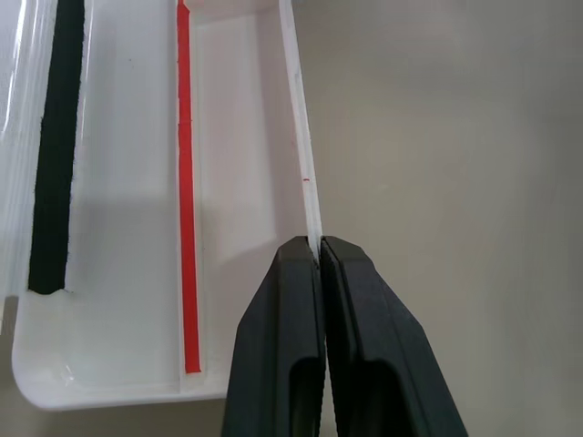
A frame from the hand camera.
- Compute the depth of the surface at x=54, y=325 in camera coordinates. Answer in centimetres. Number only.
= 11.4
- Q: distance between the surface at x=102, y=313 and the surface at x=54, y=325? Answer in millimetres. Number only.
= 15
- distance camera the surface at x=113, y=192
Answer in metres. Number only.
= 0.127
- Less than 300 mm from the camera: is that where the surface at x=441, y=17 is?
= Yes
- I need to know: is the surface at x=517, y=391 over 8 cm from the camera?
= Yes
